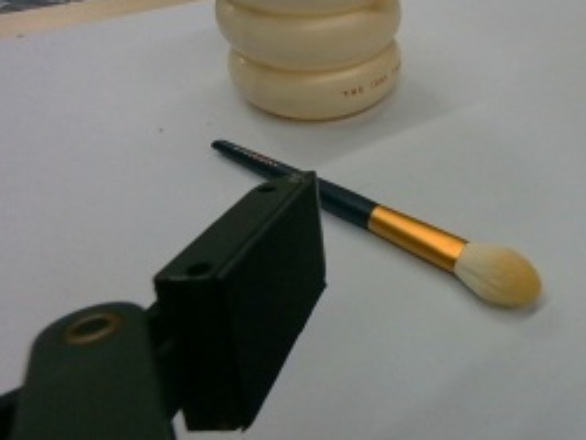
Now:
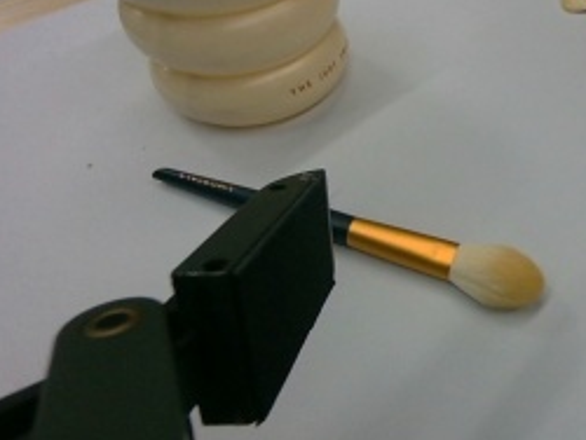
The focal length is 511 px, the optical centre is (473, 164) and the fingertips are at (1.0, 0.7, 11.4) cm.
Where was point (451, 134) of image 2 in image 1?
[479, 153]
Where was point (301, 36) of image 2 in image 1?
[361, 46]
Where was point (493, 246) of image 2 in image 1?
[498, 247]
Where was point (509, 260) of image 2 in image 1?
[511, 261]
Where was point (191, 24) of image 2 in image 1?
[272, 20]
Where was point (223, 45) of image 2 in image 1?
[294, 42]
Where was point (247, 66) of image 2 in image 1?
[309, 64]
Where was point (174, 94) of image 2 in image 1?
[244, 82]
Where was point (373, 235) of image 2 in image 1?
[393, 222]
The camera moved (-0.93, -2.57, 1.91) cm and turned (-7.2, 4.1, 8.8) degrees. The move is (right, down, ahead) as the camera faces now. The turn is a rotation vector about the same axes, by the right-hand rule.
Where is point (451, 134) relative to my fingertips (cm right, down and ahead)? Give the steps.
Match in image 1: (479, 153)
Lens distortion: small
With the camera's turn undone = (479, 153) rotated by (7.2, -4.1, -8.8) degrees = (436, 90)
Shift in y = 90 - 134 = -44 px
Pixels from centre = 90 - 164 = -74 px
Depth = (focal length × move down - pixels from centre × move ahead) / shift = (511 × (-2.57) - (-74) × 1.91) / (-44) = (-1313.27 - (-141.34)) / (-44) = -1171.93 / (-44) = 26.6 cm
Right of the camera = (x - centre x) × depth / focal length = (451 - 473) × 26.6 / 511 = -1.1 cm
Down from the camera = (y - centre y) × depth / focal length = (134 - 164) × 26.6 / 511 = -1.6 cm
From the fingertips = (right, down, depth) - fingertips = (-1.1, -1.6, 26.6) - (1.0, 0.7, 11.4) = (-2.1, -2.3, 15.2) cm
Between the fingers? no
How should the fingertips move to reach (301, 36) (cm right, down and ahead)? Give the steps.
Match in image 1: (361, 46)
Lens distortion: small
With the camera's turn undone = (361, 46) rotated by (7.2, -4.1, -8.8) degrees = (294, -4)
Shift in y = -4 - 36 = -40 px
Pixels from centre = -4 - 164 = -168 px
Depth = (focal length × move down - pixels from centre × move ahead) / shift = (511 × (-2.57) - (-168) × 1.91) / (-40) = (-1313.27 - (-320.88)) / (-40) = -992.39 / (-40) = 24.8 cm
Right of the camera = (x - centre x) × depth / focal length = (301 - 473) × 24.8 / 511 = -8.3 cm
Down from the camera = (y - centre y) × depth / focal length = (36 - 164) × 24.8 / 511 = -6.2 cm
From the fingertips = (right, down, depth) - fingertips = (-8.3, -6.2, 24.8) - (1.0, 0.7, 11.4) = (-9.3, -6.9, 13.4) cm
Between the fingers? no
